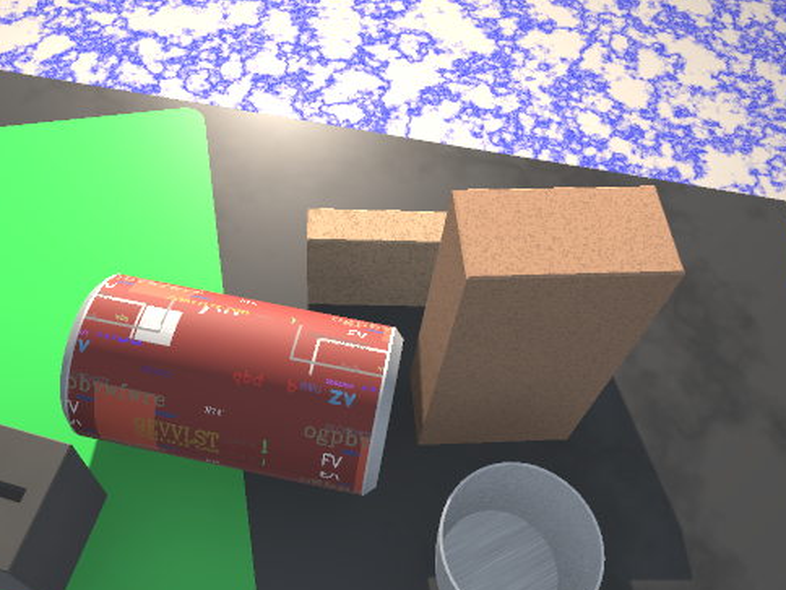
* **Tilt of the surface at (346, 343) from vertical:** 73°
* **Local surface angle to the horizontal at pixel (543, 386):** 90°
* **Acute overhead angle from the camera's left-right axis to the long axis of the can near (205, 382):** 10°
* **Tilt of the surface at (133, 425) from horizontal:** 69°
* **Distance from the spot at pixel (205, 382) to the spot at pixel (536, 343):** 12 cm
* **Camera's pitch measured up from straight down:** 32°
